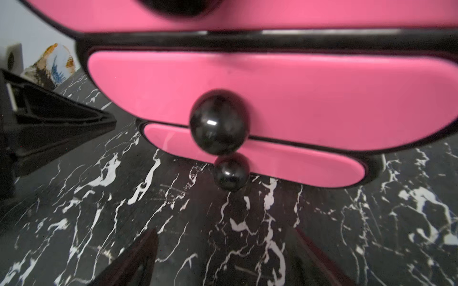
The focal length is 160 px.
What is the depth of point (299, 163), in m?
0.111
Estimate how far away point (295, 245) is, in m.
0.094
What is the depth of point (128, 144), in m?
0.204
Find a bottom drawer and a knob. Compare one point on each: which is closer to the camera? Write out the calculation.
Bottom drawer: at (310, 167), depth ~ 11.1 cm
Knob: at (220, 120), depth ~ 7.0 cm
Depths: 7.0 < 11.1
Answer: knob
